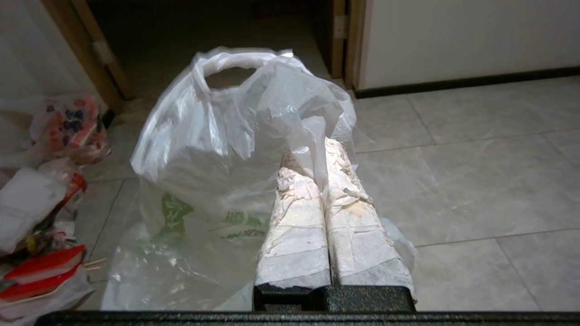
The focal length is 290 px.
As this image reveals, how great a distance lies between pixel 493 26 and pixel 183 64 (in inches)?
64.20

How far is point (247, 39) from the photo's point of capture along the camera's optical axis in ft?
6.63

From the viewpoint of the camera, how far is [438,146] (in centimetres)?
112.9

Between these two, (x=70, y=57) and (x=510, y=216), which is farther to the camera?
(x=70, y=57)

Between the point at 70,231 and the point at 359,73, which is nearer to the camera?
the point at 70,231

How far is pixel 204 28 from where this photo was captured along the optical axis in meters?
2.23

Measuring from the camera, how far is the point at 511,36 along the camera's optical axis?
123.7 cm

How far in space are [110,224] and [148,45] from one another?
1.57 m

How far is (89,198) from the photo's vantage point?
1.08 m

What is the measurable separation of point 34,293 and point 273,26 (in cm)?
200.0

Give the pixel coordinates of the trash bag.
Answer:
(235, 150)

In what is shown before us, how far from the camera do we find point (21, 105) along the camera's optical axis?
1.09m

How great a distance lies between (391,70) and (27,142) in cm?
152.8

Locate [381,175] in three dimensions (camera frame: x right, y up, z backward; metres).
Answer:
(0.326, -0.040, -1.048)

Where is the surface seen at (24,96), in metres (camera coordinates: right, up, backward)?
(-1.057, 0.269, -1.155)

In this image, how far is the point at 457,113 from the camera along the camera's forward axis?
1.26 meters

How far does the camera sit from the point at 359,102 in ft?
4.48

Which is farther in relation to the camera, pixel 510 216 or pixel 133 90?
pixel 133 90
